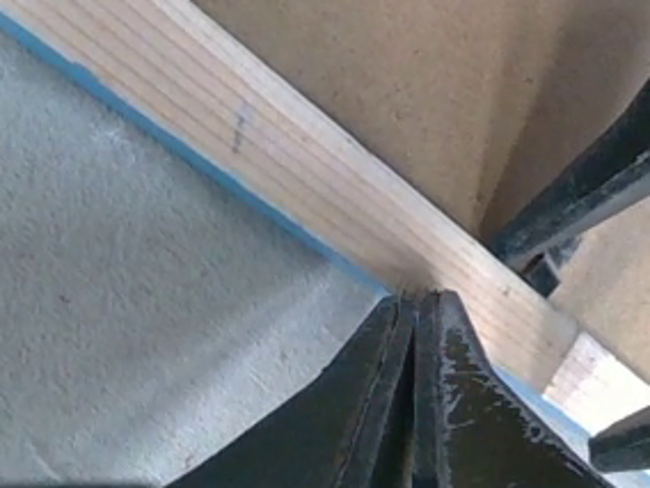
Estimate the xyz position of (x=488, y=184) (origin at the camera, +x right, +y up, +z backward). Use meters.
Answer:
(0.028, 0.010, -0.167)

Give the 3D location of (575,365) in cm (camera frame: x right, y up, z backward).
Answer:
(4.8, -2.3, -18.4)

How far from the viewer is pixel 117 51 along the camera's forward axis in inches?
4.88

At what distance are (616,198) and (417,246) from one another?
0.106ft

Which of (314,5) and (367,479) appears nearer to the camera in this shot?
(367,479)

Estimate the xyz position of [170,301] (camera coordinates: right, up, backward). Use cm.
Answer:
(-2.2, -0.8, -15.1)

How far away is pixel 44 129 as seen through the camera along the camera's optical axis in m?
0.134

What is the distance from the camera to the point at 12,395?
14.4 centimetres

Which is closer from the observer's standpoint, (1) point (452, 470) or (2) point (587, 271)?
(1) point (452, 470)

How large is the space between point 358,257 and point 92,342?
1.55 inches

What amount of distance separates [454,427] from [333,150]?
5.9 cm

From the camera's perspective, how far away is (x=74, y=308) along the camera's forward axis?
14.4 cm

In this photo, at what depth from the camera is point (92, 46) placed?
0.122m

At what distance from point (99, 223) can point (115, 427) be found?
0.104 ft

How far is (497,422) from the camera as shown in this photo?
9.5 cm

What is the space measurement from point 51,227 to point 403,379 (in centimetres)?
5.5

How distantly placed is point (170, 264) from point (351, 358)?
4.3 centimetres

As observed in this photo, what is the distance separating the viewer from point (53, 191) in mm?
137

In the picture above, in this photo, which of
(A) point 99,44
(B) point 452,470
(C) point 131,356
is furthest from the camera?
(C) point 131,356

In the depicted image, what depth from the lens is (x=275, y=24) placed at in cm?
13.8

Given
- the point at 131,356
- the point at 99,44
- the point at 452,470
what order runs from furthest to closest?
the point at 131,356
the point at 99,44
the point at 452,470

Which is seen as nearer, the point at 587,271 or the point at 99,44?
the point at 99,44

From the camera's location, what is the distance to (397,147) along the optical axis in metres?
0.155
